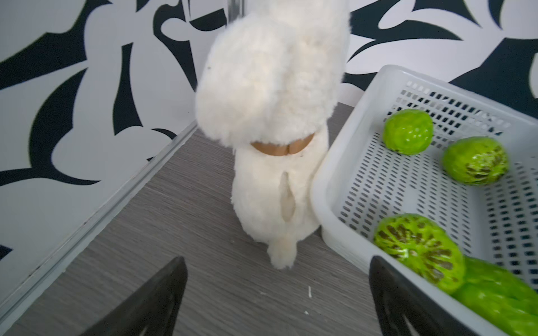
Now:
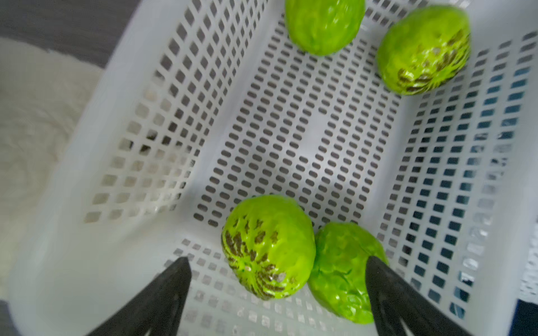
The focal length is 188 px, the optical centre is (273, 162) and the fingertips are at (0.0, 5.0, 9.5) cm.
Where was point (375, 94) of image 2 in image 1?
[446, 184]
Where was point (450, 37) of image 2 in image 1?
[494, 148]
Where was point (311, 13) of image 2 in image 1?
[406, 129]
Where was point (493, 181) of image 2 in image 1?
out of view
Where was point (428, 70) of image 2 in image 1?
[487, 164]
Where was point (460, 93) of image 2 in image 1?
[517, 189]
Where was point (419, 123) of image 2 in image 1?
[491, 204]
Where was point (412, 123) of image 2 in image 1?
[485, 204]
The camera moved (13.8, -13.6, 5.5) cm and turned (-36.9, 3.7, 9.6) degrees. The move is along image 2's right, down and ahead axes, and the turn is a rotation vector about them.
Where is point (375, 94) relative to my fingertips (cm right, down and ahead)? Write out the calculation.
Same point in image 1: (446, 184)
Lens distortion: small, but non-square pixels can throw off triangulation
Estimated depth ~ 22.2 cm
Right of the camera ~ 12.0 cm
Down from the camera ~ -7.4 cm
From the fingertips = (right, down, depth) - fingertips = (12.0, -7.4, 22.2) - (0.0, 5.0, 9.5) = (12.0, -12.4, 12.7) cm
Between the fingers? no
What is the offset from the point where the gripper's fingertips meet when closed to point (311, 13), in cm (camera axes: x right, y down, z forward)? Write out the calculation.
Same point in image 1: (406, 129)
Lens distortion: small
Corrected for the turn = (406, 129) rotated by (36.9, -3.7, -9.6) degrees = (424, -68)
Parallax in x = 424 - 311 = 113 px
Pixels from centre = 424 - 273 = 151 px
Depth = (focal length * move right - pixels from centre * move ahead) / parallax = (188 * 13.8 - 151 * 5.5) / 113 = (2594.4 - 830.5) / 113 = 1763.9 / 113 = 15.6 cm
Right of the camera ~ 3.1 cm
Down from the camera ~ -11.6 cm
From the fingertips = (right, down, depth) - fingertips = (3.1, -11.6, 15.6) - (0.0, 5.0, 9.5) = (3.1, -16.6, 6.1) cm
Between the fingers? no
